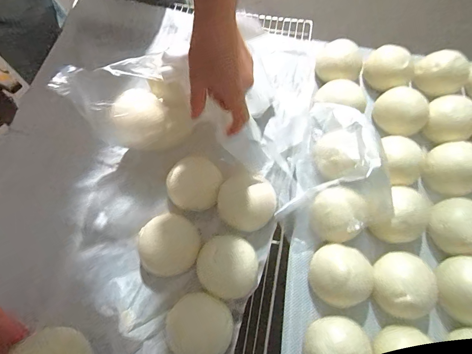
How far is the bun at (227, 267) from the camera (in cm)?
39.1
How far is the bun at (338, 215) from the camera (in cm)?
41.4
